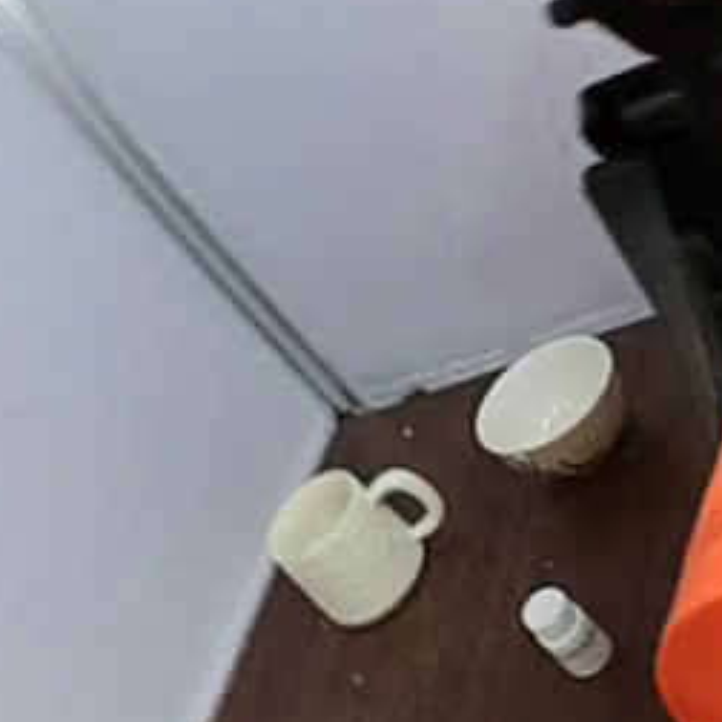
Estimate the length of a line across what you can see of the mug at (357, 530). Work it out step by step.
True size ≈ 11.7 cm
Opposite edges: (308, 482), (412, 585)
Size in the image = √((412 - 308)² + (585 - 482)²) = 146 px
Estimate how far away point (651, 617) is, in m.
0.579
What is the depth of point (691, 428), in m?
0.690
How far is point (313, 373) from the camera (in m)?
1.036
